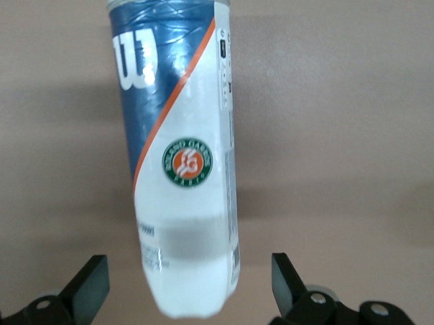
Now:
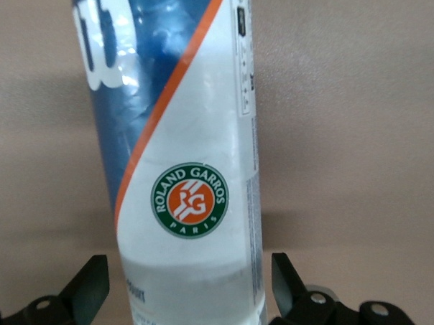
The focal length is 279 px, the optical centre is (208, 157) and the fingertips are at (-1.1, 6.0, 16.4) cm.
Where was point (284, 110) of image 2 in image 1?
[255, 108]
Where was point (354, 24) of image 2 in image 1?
[306, 48]
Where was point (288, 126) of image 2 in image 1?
[258, 120]
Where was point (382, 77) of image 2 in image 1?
[327, 87]
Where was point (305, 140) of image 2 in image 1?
[271, 131]
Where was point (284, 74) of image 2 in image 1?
[256, 81]
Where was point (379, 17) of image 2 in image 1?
[323, 43]
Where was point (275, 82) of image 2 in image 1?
[249, 87]
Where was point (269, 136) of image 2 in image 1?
[244, 127]
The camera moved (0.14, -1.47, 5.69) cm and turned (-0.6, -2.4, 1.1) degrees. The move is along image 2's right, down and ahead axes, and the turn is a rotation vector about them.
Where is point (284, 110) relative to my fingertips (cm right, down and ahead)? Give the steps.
Same point in image 1: (255, 108)
Lens distortion: small
With the camera's turn undone = (255, 108) rotated by (0.6, 2.4, -1.1) degrees = (266, 104)
Disparity in x = 266 - 284 = -18 px
Pixels from centre = 266 - 208 = 58 px
Depth = (focal length × move right - pixels from centre × move ahead) / disparity = (279 × 0.14 - 58 × 5.69) / (-18) = (39.06 - 330.02) / (-18) = -290.96 / (-18) = 16.2 cm
Right of the camera = (x - centre x) × depth / focal length = (284 - 208) × 16.2 / 279 = 4.4 cm
Down from the camera = (y - centre y) × depth / focal length = (110 - 157) × 16.2 / 279 = -2.7 cm
From the fingertips = (right, down, depth) - fingertips = (4.4, -2.7, 16.2) - (-1.1, 6.0, 16.4) = (5.5, -8.7, -0.2) cm
Would closing now pinch that exact spot? no
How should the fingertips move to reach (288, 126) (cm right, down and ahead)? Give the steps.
Same point in image 1: (258, 120)
Lens distortion: small
With the camera's turn undone = (258, 120) rotated by (0.6, 2.4, -1.1) degrees = (269, 116)
Disparity in x = 269 - 288 = -19 px
Pixels from centre = 269 - 208 = 61 px
Depth = (focal length × move right - pixels from centre × move ahead) / disparity = (279 × 0.14 - 61 × 5.69) / (-19) = (39.06 - 347.09) / (-19) = -308.03 / (-19) = 16.2 cm
Right of the camera = (x - centre x) × depth / focal length = (288 - 208) × 16.2 / 279 = 4.6 cm
Down from the camera = (y - centre y) × depth / focal length = (126 - 157) × 16.2 / 279 = -1.8 cm
From the fingertips = (right, down, depth) - fingertips = (4.6, -1.8, 16.2) - (-1.1, 6.0, 16.4) = (5.7, -7.8, -0.2) cm
Would closing now pinch that exact spot? no
